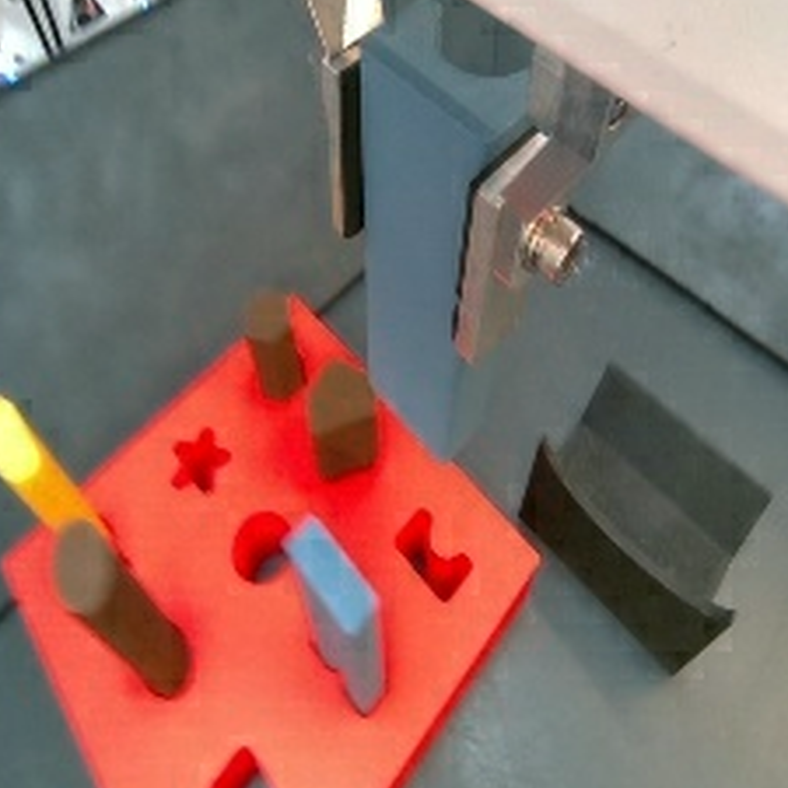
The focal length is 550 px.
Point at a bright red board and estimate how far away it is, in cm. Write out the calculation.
Position in the image: (257, 684)
Endpoints: (113, 456), (404, 769)
Span in pixels = √((404 - 113)² + (769 - 456)²) = 427 px
Actual span ≈ 23.3 cm
Depth = focal length × actual span / span in pixels = 550 × 23.3 / 427 = 30.0 cm
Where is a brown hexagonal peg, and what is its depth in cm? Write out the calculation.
Position in the image: (341, 401)
Endpoints: (309, 420), (376, 420)
Span in pixels = 376 - 309 = 67 px
Actual span ≈ 3.8 cm
Depth = focal length × actual span / span in pixels = 550 × 3.8 / 67 = 31.2 cm
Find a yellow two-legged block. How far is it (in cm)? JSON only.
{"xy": [19, 453], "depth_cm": 24.6}
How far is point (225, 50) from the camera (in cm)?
42.4
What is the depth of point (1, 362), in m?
0.357
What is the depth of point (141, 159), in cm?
39.6
